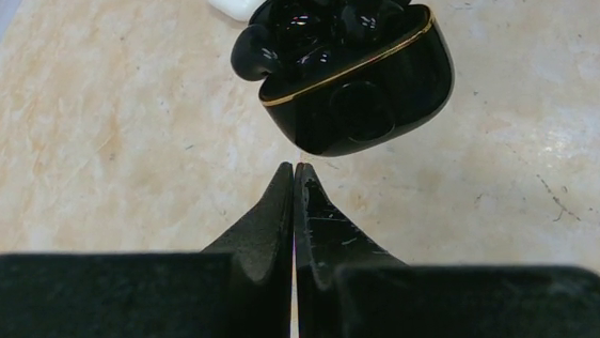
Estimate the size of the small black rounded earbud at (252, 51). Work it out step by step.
Physical span: about 1.6 cm
Edge pixels: (244, 30), (262, 78)
Apparent span = sqrt((262 - 244)^2 + (78 - 30)^2) = 51 px
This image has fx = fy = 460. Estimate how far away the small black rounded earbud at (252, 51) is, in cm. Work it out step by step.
Distance = focal length * physical span / apparent span = 460 * 1.6 / 51 = 14.4 cm
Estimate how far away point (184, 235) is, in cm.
35.6
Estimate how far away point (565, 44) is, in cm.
29.1
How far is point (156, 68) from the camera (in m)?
0.432
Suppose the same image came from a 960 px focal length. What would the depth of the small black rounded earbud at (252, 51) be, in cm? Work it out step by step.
Distance = focal length * physical span / apparent span = 960 * 1.6 / 51 = 30.1 cm
